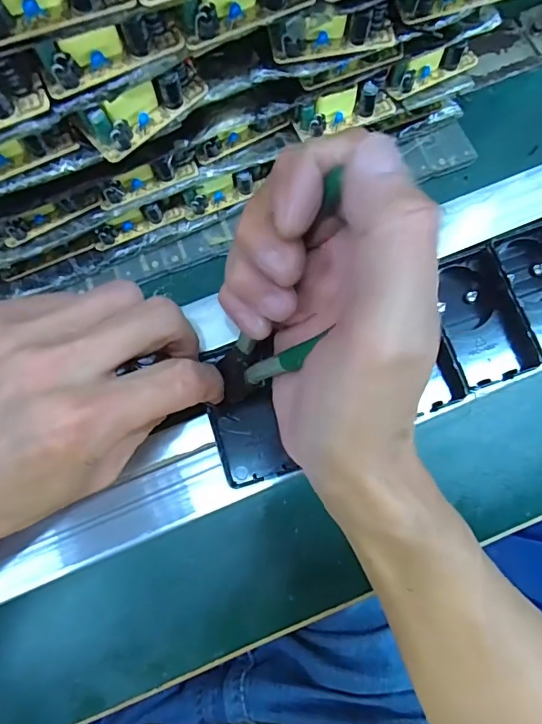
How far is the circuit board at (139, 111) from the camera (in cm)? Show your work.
Endpoints: (89, 142), (197, 73)
Physical size: about 6.3 cm
Apparent size = sqrt((197 - 89)^2 + (142 - 73)^2) = 128 px
Focal length: about 480 px
Distance = focal length * physical size / apparent size = 480 * 6.3 / 128 = 23.6 cm
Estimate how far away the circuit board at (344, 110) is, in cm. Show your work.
Endpoints: (293, 127), (390, 98)
Physical size: about 6.2 cm
Apparent size = sqrt((390 - 293)^2 + (127 - 98)^2) = 101 px
Distance = focal length * physical size / apparent size = 480 * 6.2 / 101 = 29.5 cm
